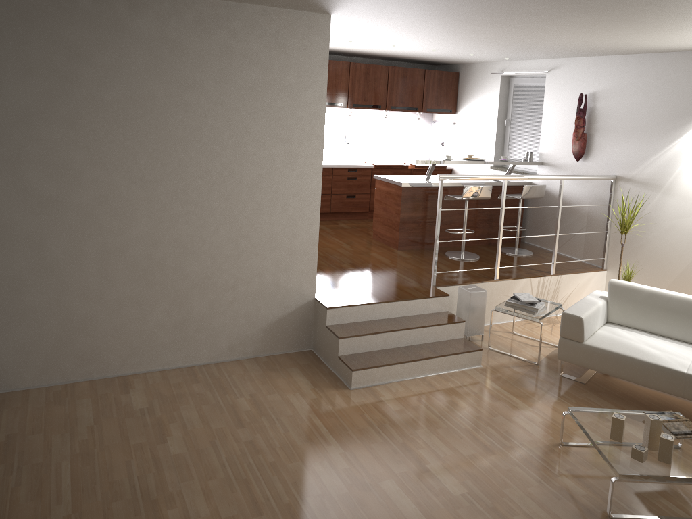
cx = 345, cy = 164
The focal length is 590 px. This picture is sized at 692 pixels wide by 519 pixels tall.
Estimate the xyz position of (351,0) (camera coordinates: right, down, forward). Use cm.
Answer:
(4, -112, 404)

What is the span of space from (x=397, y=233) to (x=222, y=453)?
12.2 feet

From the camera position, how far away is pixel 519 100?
26.3 feet

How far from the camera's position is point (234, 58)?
446 cm

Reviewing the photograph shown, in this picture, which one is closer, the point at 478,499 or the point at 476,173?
the point at 478,499

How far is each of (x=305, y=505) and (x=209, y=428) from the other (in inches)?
36.8

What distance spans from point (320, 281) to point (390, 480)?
7.53 ft

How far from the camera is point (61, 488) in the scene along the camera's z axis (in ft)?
10.2

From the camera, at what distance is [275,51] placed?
4599 mm

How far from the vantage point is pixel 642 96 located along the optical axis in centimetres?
617

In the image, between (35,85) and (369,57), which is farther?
(369,57)

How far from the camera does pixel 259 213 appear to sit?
15.4ft

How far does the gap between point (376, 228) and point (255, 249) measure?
2814 millimetres

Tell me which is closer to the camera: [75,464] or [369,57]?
[75,464]

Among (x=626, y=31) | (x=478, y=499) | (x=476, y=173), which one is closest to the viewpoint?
(x=478, y=499)

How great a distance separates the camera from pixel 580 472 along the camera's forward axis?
11.5 feet

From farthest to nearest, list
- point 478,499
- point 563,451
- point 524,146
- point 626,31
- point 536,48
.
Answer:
point 524,146, point 536,48, point 626,31, point 563,451, point 478,499

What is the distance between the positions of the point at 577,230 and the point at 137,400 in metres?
5.10

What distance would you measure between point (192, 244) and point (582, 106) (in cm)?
475

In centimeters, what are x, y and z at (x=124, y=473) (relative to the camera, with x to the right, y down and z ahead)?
(-122, 170, 326)

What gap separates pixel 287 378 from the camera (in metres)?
4.50

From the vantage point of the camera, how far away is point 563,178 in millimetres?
6102

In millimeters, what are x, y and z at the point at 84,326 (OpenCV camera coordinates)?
(-1864, 1151, 4224)
